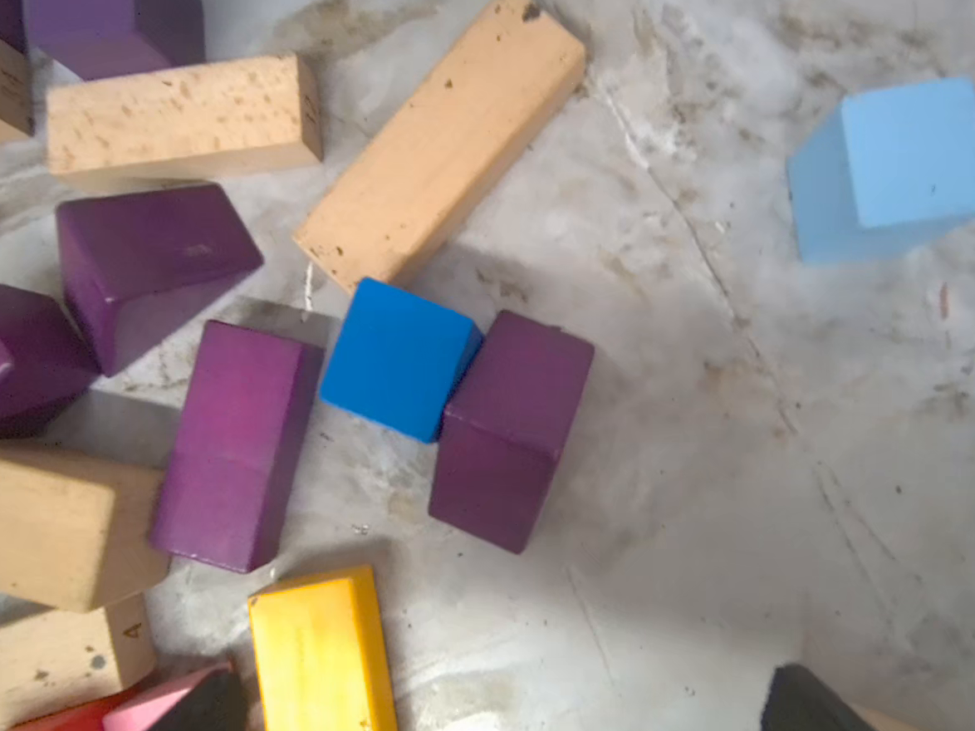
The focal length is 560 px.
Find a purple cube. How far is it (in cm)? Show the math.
Pixel: (516, 398)
Endpoints: (446, 408), (562, 450)
Apparent size = sqrt((562 - 446)^2 + (450 - 408)^2) = 123 px
Real size: about 2.8 cm
Depth = focal length * real size / apparent size = 560 * 2.8 / 123 = 12.7 cm
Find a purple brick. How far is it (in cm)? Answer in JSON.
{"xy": [163, 249], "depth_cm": 15.3}
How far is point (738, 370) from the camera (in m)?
0.154
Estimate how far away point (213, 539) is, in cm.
14.8
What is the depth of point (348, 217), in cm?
15.1
